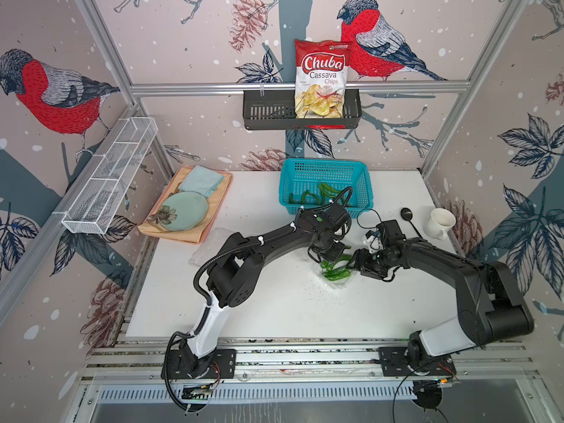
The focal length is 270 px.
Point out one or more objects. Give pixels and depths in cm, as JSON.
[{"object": "white ceramic cup", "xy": [435, 228], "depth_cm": 93.1}, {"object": "wooden tray", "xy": [188, 203], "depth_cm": 109.0}, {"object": "black metal spoon", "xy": [406, 213], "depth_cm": 105.8}, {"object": "green ceramic plate", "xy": [183, 211], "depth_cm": 107.6}]
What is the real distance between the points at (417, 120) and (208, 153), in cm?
88.9
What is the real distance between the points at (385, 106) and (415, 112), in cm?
12.7
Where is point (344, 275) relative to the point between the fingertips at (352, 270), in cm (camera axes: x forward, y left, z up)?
-1.8, 3.4, -1.2
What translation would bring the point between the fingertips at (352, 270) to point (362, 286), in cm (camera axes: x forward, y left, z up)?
-1.2, -2.7, -5.2
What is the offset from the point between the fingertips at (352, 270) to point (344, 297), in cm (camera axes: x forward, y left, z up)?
-3.5, 3.7, -8.0
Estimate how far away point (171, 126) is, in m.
1.081
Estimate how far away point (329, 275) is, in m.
0.896
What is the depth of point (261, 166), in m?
1.254
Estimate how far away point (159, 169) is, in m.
1.191
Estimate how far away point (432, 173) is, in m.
1.233
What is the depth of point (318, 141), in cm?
116.2
